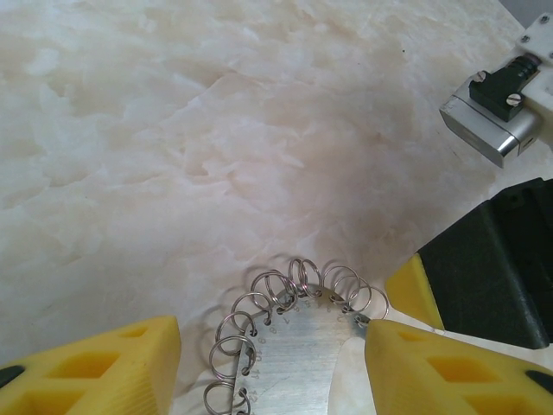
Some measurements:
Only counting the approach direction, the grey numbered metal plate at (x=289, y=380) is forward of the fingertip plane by 0.05m.
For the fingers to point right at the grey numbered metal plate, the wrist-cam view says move down.
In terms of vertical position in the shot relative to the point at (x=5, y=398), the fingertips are further up.
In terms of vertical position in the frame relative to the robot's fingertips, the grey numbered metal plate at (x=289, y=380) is further down.
